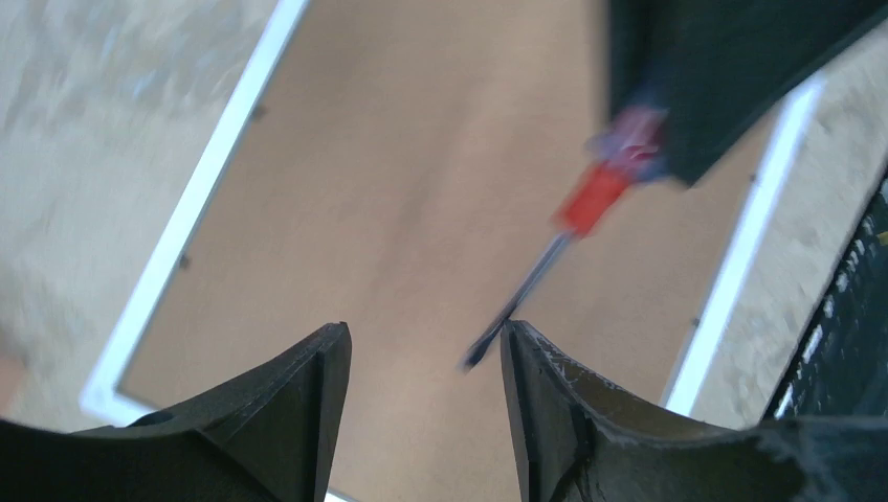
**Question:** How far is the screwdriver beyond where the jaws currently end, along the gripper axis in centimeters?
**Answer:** 1.5 cm

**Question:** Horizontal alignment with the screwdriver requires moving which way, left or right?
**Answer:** Right

